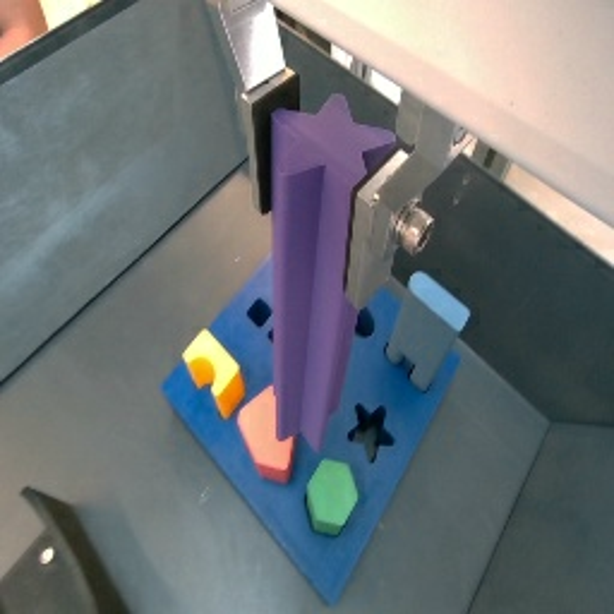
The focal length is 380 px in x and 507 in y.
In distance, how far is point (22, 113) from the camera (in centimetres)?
43.7

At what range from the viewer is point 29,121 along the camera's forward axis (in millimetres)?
440

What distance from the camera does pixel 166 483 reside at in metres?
0.400

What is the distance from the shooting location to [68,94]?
459mm

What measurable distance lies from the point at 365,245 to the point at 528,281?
0.348 meters

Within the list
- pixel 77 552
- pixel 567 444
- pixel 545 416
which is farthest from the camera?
pixel 545 416

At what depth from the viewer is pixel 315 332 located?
16.6cm

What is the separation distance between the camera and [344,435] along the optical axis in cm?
37.1

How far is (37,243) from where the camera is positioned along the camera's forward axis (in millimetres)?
448

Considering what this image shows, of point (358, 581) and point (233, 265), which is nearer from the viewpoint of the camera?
point (358, 581)

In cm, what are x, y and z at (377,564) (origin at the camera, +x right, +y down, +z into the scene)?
(7.7, 19.3, 37.1)

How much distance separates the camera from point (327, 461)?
1.022ft

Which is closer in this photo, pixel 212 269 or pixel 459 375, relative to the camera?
pixel 459 375

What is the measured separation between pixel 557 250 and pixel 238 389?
1.060 ft

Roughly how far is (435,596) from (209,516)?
9.13 inches

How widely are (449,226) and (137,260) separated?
0.403 meters

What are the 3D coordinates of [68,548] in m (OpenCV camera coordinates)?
(-0.204, 0.159, 0.326)

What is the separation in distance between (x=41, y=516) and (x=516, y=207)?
1.618ft

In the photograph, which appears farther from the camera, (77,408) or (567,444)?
(77,408)

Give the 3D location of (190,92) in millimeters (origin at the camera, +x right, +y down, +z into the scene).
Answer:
(-157, -231, 533)

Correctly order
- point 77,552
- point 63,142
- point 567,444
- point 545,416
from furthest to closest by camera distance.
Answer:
point 63,142 > point 545,416 > point 567,444 > point 77,552

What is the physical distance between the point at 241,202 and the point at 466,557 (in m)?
0.436

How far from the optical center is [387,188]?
106mm
